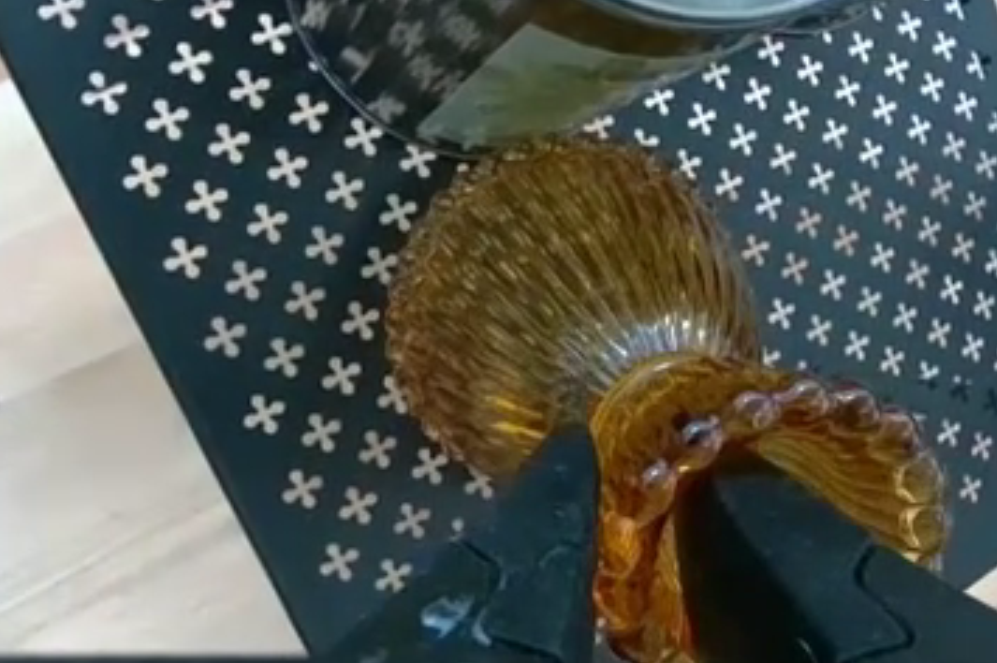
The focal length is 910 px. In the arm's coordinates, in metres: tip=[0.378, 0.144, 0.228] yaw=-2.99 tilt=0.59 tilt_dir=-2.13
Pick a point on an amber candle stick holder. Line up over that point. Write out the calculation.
Amber candle stick holder: pixel (571, 316)
Where the gripper would land: (442, 451)
Offset right in the image ≈ -0.001 m
Offset up in the image ≈ 0.021 m
Image right, in the arm's axes = (cos(yaw), sin(yaw)) = (cos(-2.99), sin(-2.99)) = (-0.989, -0.151)
Image up, in the arm's axes = (-sin(yaw), cos(yaw)) = (0.151, -0.989)
Move = offset right × image right + offset up × image up = -0.001 × (-0.989, -0.151) + 0.021 × (0.151, -0.989) = (0.004, -0.021) m
New position = tip + move = (0.378, 0.144) + (0.004, -0.021) = (0.382, 0.123) m
Length of the move = √(0.004² + (-0.021)²) = 0.021 m
Lined up already (within 0.02 m)? 0.021 ≥ 0.02, so no
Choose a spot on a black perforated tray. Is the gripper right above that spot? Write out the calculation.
Black perforated tray: pixel (852, 133)
Where the gripper would land: (442, 451)
Offset right in the image ≈ 0.093 m
Offset up in the image ≈ 0.072 m
Image right, in the arm's axes = (cos(yaw), sin(yaw)) = (cos(-2.99), sin(-2.99)) = (-0.989, -0.151)
Image up, in the arm's axes = (-sin(yaw), cos(yaw)) = (0.151, -0.989)
Move = offset right × image right + offset up × image up = 0.093 × (-0.989, -0.151) + 0.072 × (0.151, -0.989) = (-0.081, -0.085) m
New position = tip + move = (0.378, 0.144) + (-0.081, -0.085) = (0.297, 0.059) m
Length of the move = √((-0.081)² + (-0.085)²) = 0.117 m
Lined up (within 0.02 m)? 0.117 ≥ 0.02, so no
